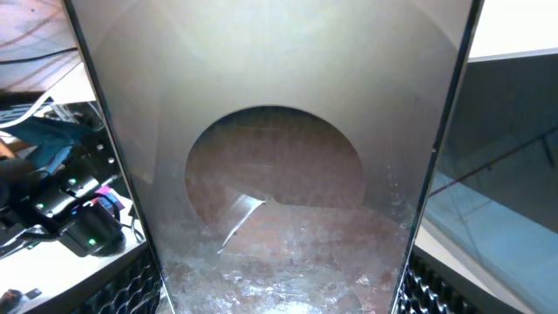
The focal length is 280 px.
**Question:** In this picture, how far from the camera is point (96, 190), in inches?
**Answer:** 17 in

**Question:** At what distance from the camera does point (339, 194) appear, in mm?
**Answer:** 85 mm

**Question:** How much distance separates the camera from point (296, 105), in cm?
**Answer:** 7 cm

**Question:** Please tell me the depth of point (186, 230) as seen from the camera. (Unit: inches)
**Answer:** 4 in

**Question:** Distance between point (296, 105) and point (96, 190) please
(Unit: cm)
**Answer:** 45 cm

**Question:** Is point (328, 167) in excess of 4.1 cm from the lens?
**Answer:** yes

